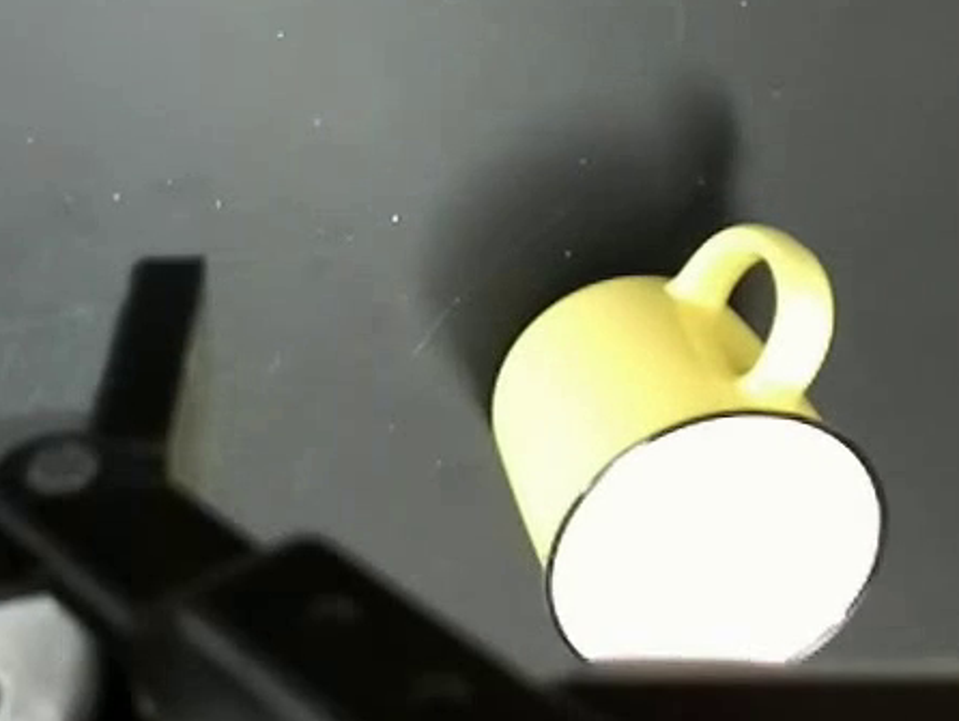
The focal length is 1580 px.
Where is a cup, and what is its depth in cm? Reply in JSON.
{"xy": [607, 373], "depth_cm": 43.9}
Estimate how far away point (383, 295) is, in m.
0.48
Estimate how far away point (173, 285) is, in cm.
14.7
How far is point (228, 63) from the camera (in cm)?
43.9
